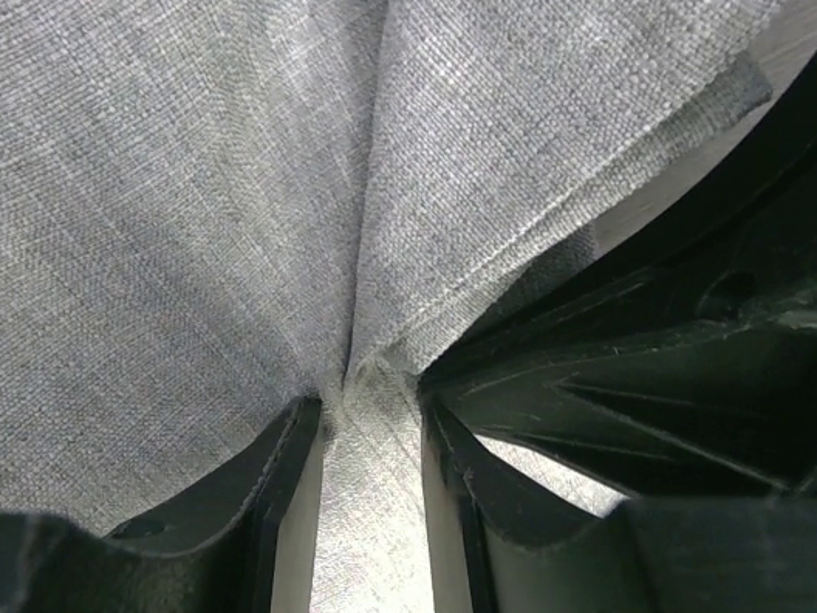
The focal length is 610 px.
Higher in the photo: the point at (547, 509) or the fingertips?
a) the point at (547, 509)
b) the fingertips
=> b
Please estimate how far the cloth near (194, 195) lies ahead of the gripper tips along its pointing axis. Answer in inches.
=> 0.8 inches.
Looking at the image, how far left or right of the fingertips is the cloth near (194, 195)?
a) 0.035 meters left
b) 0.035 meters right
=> a
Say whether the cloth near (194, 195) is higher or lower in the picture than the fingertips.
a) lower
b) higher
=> b
